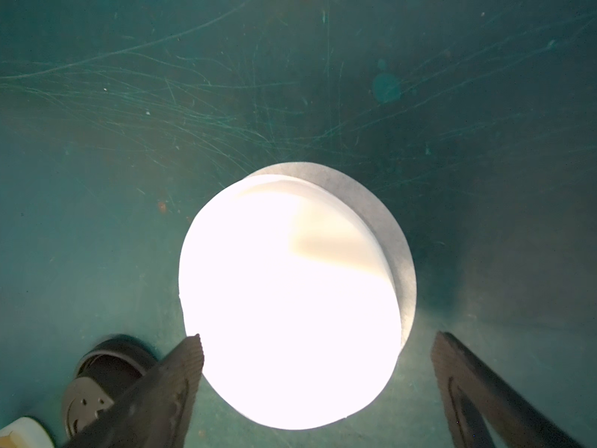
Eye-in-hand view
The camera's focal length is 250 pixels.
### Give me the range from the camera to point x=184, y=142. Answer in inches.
approximately 5.8 in

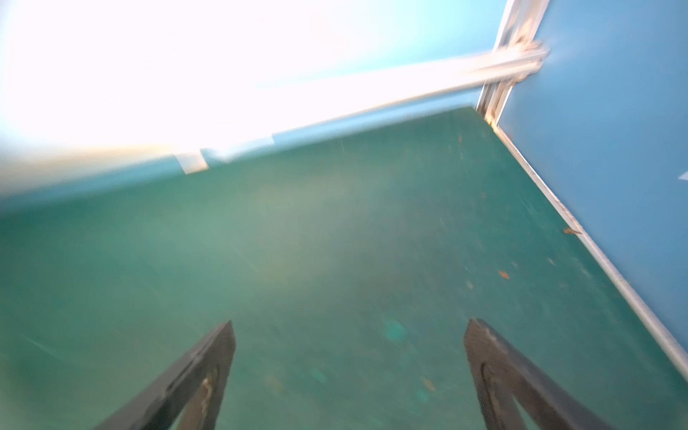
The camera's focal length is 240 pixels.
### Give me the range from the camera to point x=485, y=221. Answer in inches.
approximately 12.6 in

